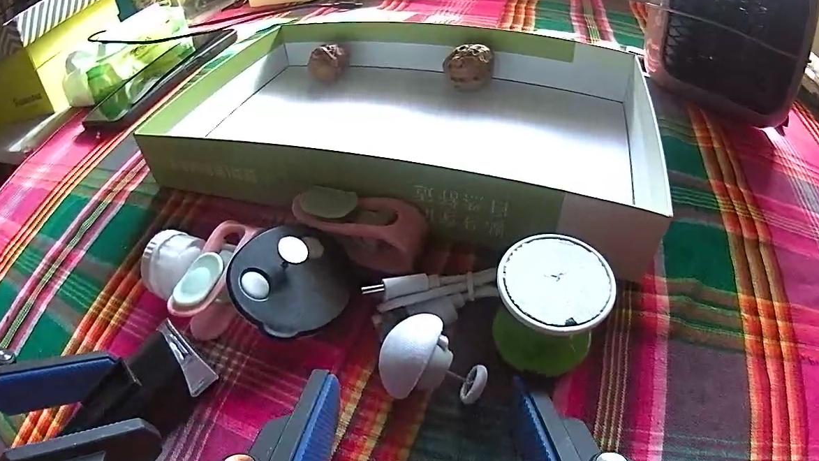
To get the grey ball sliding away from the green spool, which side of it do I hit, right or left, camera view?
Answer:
Right
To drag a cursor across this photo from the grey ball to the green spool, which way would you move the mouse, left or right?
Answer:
Right
